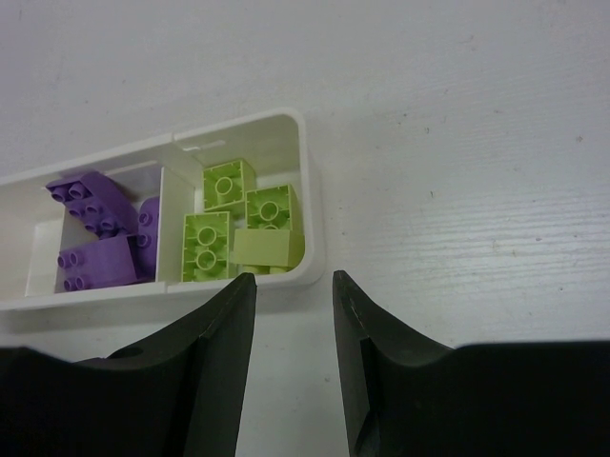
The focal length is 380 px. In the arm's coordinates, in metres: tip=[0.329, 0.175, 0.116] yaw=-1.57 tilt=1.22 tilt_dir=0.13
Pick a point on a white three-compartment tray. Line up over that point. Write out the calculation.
White three-compartment tray: at (162, 166)
Where the gripper would land: (348, 307)
Error right in the picture: about -0.112 m
Error up in the picture: about 0.093 m
Picture right, in the arm's axes = (cos(yaw), sin(yaw)) = (cos(-1.57), sin(-1.57)) = (0.001, -1.000)
Picture up, in the arm's axes = (-sin(yaw), cos(yaw)) = (1.000, 0.001)
Move = error right * picture right + error up * picture up = -0.112 * (0.001, -1.000) + 0.093 * (1.000, 0.001) = (0.093, 0.112) m
Target = tip + move = (0.329, 0.175) + (0.093, 0.112) = (0.422, 0.287) m
Distance to move = sqrt(0.093^2 + 0.112^2) = 0.146 m
Lined up before moving (within 0.02 m)? 0.146 >= 0.02, so no
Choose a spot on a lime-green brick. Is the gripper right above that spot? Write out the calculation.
Lime-green brick: at (227, 181)
Where the gripper would land: (348, 307)
Error right in the picture: about -0.073 m
Error up in the picture: about 0.084 m
Picture right, in the arm's axes = (cos(yaw), sin(yaw)) = (cos(-1.57), sin(-1.57)) = (0.001, -1.000)
Picture up, in the arm's axes = (-sin(yaw), cos(yaw)) = (1.000, 0.001)
Move = error right * picture right + error up * picture up = -0.073 * (0.001, -1.000) + 0.084 * (1.000, 0.001) = (0.084, 0.073) m
Target = tip + move = (0.329, 0.175) + (0.084, 0.073) = (0.413, 0.248) m
Distance to move = sqrt(0.084^2 + 0.073^2) = 0.111 m
Lined up (within 0.02 m)? 0.111 >= 0.02, so no
